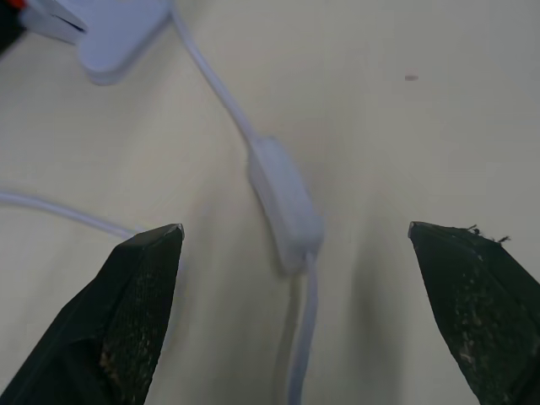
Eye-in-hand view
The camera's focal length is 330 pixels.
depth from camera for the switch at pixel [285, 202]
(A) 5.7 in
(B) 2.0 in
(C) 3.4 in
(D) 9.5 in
A
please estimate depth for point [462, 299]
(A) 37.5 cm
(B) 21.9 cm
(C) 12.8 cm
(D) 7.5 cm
D
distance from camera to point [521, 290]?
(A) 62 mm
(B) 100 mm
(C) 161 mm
A
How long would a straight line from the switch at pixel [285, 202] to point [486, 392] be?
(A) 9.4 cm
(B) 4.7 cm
A
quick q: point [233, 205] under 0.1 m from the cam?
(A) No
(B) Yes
A
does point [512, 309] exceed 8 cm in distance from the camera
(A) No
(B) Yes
A
